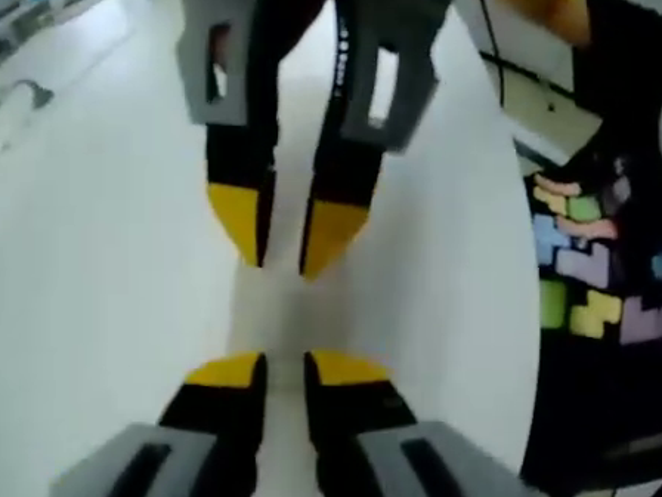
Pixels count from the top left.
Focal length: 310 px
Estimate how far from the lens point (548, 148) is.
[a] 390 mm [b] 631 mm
a

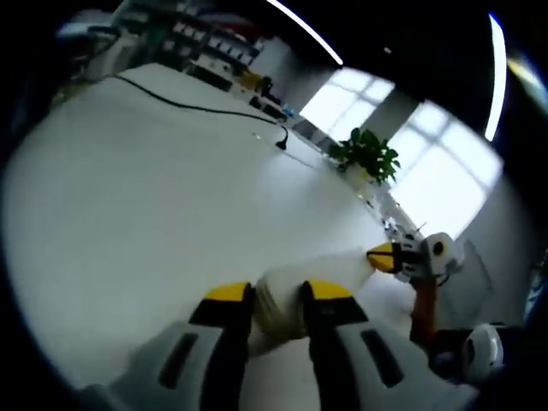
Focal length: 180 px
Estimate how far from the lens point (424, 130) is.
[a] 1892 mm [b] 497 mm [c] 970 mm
a

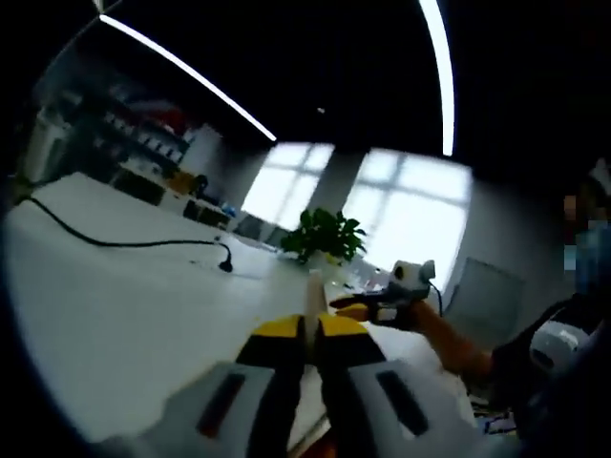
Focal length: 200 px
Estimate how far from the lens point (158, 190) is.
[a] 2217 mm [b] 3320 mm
a

